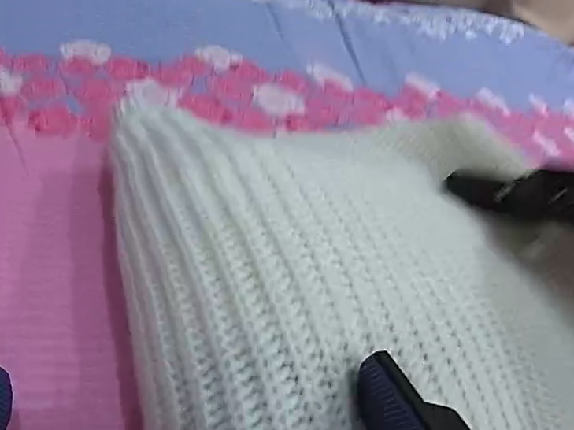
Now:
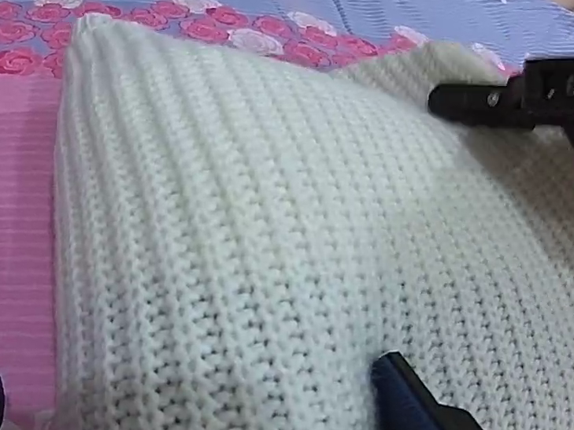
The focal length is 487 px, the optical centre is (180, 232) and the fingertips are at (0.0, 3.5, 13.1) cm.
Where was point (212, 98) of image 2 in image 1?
[267, 194]
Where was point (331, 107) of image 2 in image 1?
[368, 197]
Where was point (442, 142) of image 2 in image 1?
[462, 224]
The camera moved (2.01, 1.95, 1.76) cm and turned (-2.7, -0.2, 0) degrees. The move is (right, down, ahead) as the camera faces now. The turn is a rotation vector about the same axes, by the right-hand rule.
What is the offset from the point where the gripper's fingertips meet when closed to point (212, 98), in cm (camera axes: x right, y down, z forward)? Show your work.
Match in image 1: (267, 194)
Lens distortion: small
Without the rotation = (267, 194) rotated by (2.7, 0.2, 0) degrees = (269, 171)
Shift in y = 171 − 98 = 73 px
Pixels from centre = 171 − 232 = -61 px
Depth = (focal length × move down − pixels from centre × move ahead) / shift = (487 × 1.95 − (-61) × 1.76) / 73 = (949.65 − (-107.36)) / 73 = 1057.01 / 73 = 14.5 cm
Right of the camera = (x − centre x) × depth / focal length = (212 − 180) × 14.5 / 487 = 1.0 cm
Down from the camera = (y − centre y) × depth / focal length = (98 − 232) × 14.5 / 487 = -4.0 cm
From the fingertips = (right, down, depth) − fingertips = (1.0, -4.0, 14.5) − (0.0, 3.5, 13.1) = (1.0, -7.5, 1.4) cm
Between the fingers? no
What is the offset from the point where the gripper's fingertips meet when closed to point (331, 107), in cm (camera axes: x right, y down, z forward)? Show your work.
Match in image 1: (368, 197)
Lens distortion: small
Without the rotation = (368, 197) rotated by (2.7, 0.2, 0) degrees = (371, 174)
Shift in y = 174 − 107 = 67 px
Pixels from centre = 174 − 232 = -58 px
Depth = (focal length × move down − pixels from centre × move ahead) / shift = (487 × 1.95 − (-58) × 1.76) / 67 = (949.65 − (-102.08)) / 67 = 1051.73 / 67 = 15.7 cm
Right of the camera ≈ 5.1 cm
Down from the camera ≈ -4.3 cm
From the fingertips = (right, down, depth) − fingertips = (5.1, -4.3, 15.7) − (0.0, 3.5, 13.1) = (5.1, -7.8, 2.6) cm
Between the fingers? no
